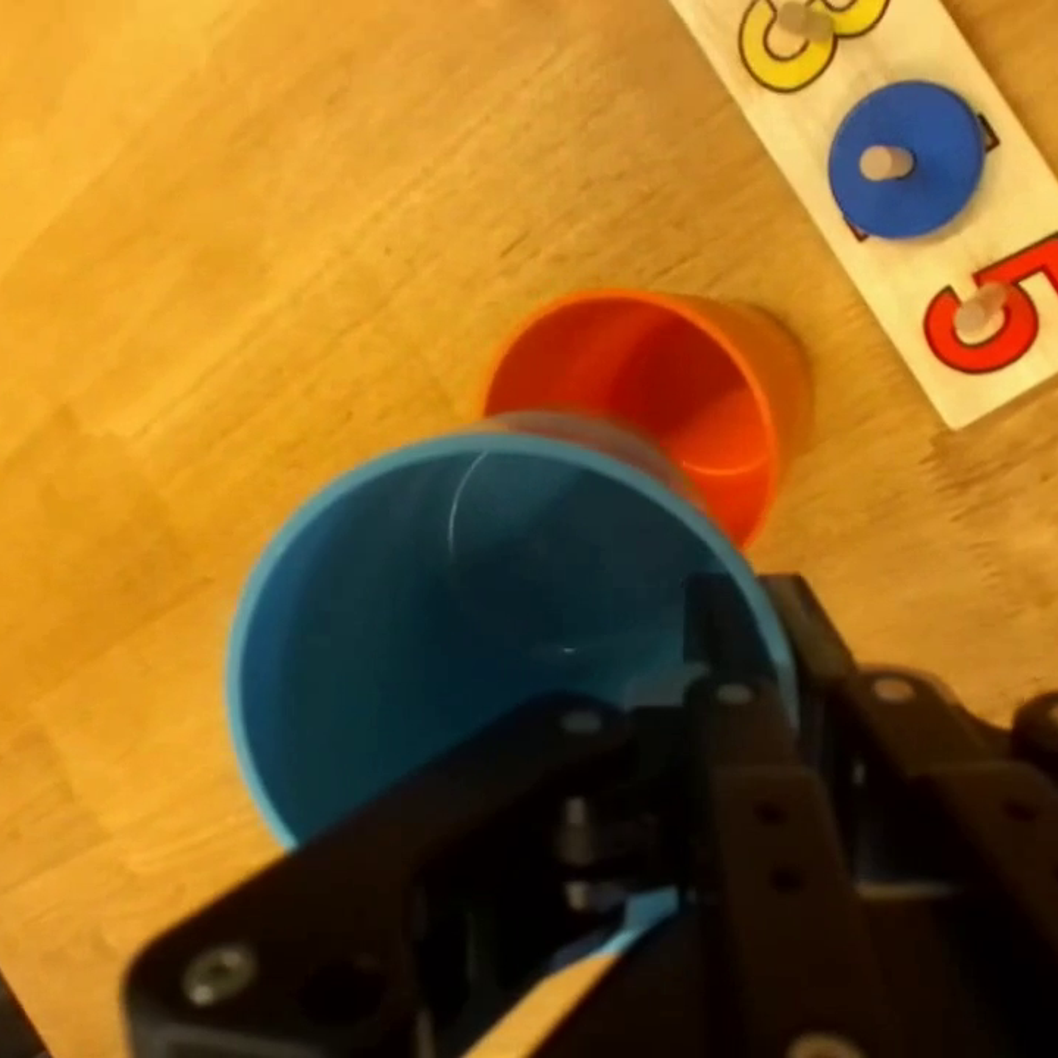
**Question:** Suppose the red numeral gets towed away from the blue cup at (470, 578). Which side of the red numeral is at the front, right or left?
**Answer:** right

**Question:** Placing cropped thumbnails of the red numeral and the blue cup at (470, 578) side by side in their original left-to-right order, which would be at the left end, the red numeral or the blue cup at (470, 578)?
**Answer:** the blue cup

**Question:** If a cloth is pulled across the picture starting from the right edge, which gets covered first: the blue disc or the orange cup at (679, 365)?
**Answer:** the blue disc

